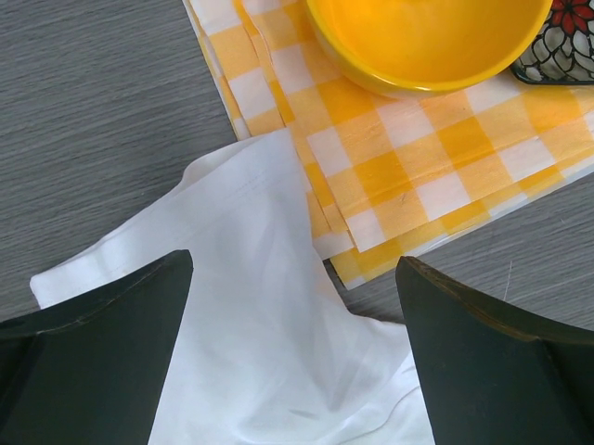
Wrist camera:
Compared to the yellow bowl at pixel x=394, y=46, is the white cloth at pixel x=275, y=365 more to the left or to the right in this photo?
Left

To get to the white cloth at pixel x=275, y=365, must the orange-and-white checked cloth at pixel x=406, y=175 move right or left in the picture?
Left

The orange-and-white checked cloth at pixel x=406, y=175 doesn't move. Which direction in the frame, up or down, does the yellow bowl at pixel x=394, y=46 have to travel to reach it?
Down

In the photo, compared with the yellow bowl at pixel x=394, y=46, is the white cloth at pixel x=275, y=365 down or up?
Down

